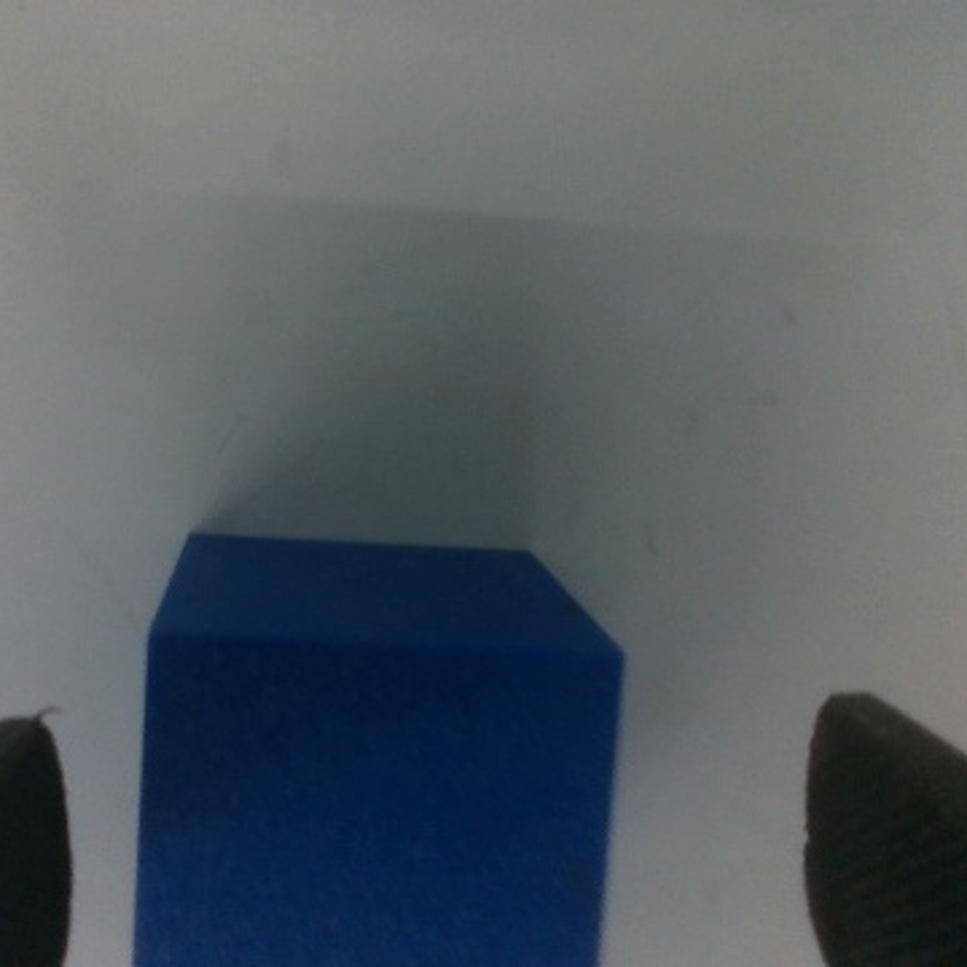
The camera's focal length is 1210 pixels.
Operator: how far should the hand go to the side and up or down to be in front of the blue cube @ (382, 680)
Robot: Left 0.6 cm; up 0.8 cm.
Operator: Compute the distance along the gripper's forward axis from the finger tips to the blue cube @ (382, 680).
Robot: 0.6 cm.
